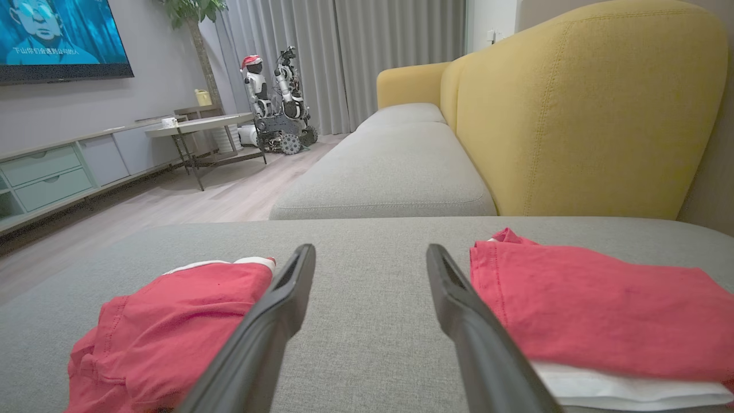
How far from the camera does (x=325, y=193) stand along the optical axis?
71.0cm

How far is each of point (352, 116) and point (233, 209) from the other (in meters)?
2.430

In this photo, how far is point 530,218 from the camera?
463mm

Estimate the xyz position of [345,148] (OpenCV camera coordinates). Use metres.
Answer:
(-0.088, -0.320, 1.113)

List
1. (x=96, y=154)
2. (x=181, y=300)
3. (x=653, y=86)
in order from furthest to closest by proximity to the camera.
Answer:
1. (x=96, y=154)
2. (x=653, y=86)
3. (x=181, y=300)

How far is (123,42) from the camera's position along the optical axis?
7.296ft

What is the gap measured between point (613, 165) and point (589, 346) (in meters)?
0.438

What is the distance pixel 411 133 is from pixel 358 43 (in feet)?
8.763

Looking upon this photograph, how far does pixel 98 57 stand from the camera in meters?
2.026

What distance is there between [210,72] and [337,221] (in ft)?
11.071

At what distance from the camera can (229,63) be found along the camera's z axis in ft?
11.462

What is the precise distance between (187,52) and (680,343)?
12.747 feet

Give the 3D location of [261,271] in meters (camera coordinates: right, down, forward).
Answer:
(-0.110, 0.043, 0.293)

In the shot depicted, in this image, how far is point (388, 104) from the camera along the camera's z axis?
271.5 centimetres

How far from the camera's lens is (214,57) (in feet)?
10.682

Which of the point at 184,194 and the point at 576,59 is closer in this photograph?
the point at 576,59

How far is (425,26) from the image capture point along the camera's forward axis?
306.2 centimetres

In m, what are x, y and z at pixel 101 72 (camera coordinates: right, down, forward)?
(-2.034, -1.198, 2.054)

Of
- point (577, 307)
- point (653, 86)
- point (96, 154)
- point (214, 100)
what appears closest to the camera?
point (577, 307)

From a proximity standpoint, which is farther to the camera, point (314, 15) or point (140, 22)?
point (314, 15)

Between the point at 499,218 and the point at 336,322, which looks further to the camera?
the point at 499,218

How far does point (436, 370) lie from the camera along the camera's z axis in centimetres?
22.1

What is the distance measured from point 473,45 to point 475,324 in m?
3.188
